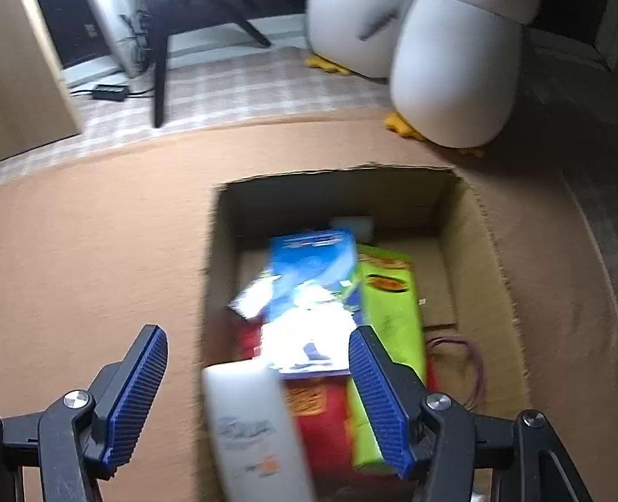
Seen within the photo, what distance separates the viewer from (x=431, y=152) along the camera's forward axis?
0.313 metres

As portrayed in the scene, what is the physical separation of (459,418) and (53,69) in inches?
17.87

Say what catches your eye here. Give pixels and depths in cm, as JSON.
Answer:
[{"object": "blurred white tube", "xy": [260, 459], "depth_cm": 14.4}, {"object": "blue packet", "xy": [311, 262], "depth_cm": 22.7}, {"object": "box", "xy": [475, 256], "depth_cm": 21.3}]

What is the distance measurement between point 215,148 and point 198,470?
27.8 centimetres

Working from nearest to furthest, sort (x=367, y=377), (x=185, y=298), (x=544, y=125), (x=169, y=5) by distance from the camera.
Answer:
(x=367, y=377), (x=185, y=298), (x=169, y=5), (x=544, y=125)

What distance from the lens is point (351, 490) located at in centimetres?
18.1

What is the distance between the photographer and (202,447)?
14.8cm

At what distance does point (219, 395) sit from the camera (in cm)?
15.6

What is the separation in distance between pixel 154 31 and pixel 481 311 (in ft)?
1.258

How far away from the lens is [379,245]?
260 mm

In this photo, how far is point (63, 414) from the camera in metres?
0.057

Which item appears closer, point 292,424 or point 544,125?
point 292,424

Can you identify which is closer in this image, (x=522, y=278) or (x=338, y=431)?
(x=338, y=431)

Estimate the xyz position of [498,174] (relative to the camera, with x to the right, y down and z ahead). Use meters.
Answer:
(0.190, -0.073, 0.301)

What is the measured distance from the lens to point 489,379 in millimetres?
188

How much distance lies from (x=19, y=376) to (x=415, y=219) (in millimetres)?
360

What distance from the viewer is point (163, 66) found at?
1.012ft

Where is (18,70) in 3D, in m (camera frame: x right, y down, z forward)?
(-0.329, -0.213, 0.257)
